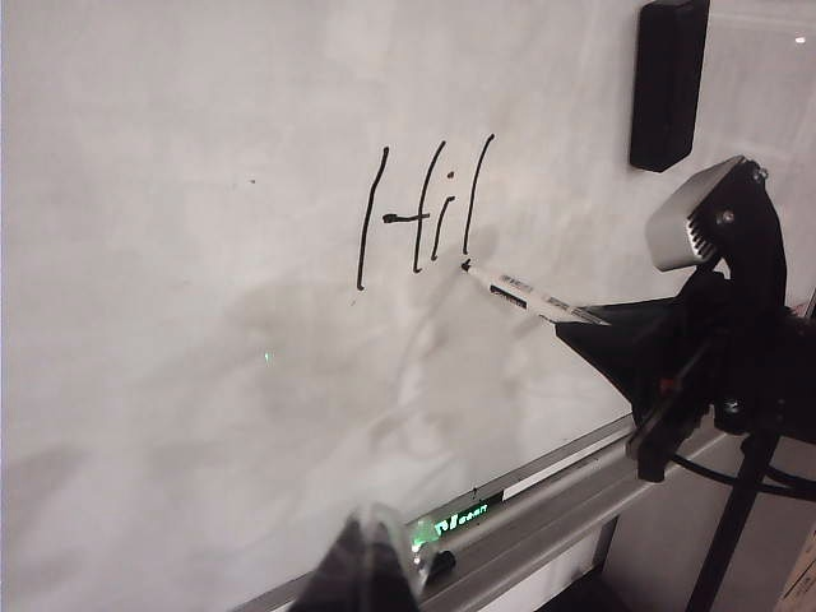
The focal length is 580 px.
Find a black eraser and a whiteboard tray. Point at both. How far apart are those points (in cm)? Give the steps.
Black eraser: pixel (670, 83), depth ≈ 41.9 cm
Whiteboard tray: pixel (561, 504), depth ≈ 59.0 cm
Offset in the image plane ≈ 36.3 cm
Depth offset = 59.0 - 41.9 = 17.1 cm
Total distance = √(offset in the image plane² + depth offset²) = √(36.3² + 17.1²) = 40.1 cm
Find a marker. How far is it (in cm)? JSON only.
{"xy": [529, 297], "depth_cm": 36.7}
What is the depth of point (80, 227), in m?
0.240
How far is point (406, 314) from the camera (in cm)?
38.2
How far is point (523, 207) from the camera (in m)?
0.415
